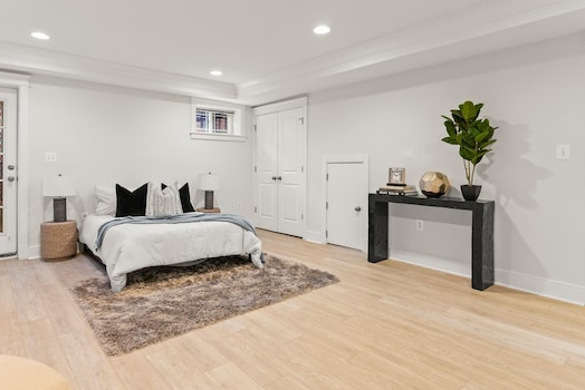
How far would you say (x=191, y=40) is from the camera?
369cm

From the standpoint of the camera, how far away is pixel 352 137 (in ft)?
15.9

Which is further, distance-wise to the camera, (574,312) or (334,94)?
(334,94)

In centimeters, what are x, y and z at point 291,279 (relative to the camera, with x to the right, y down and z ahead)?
(-1, 85, 363)

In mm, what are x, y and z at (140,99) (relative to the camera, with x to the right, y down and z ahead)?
(-2255, -1412, 5121)

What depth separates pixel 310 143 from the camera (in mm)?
5416

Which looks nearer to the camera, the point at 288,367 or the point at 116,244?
the point at 288,367

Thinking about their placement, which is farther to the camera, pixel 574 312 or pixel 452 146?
pixel 452 146

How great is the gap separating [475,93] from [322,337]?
287 cm

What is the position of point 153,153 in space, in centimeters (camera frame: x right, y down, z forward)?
(-211, -64, 527)

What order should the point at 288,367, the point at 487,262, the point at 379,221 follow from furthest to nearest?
the point at 379,221
the point at 487,262
the point at 288,367

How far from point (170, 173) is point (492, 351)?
15.3 feet

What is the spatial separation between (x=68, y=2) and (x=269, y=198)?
4096 mm

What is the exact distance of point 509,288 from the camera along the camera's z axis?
351 cm

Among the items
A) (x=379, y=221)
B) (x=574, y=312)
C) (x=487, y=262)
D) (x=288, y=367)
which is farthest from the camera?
(x=379, y=221)

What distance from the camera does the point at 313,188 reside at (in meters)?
5.45

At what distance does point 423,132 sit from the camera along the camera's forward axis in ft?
13.5

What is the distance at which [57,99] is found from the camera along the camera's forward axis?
4.40 meters

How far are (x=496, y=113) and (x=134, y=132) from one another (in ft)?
15.0

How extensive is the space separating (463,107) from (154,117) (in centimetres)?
416

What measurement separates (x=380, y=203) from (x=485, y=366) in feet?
7.72

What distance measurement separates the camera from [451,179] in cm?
389

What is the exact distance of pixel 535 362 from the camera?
7.27 ft
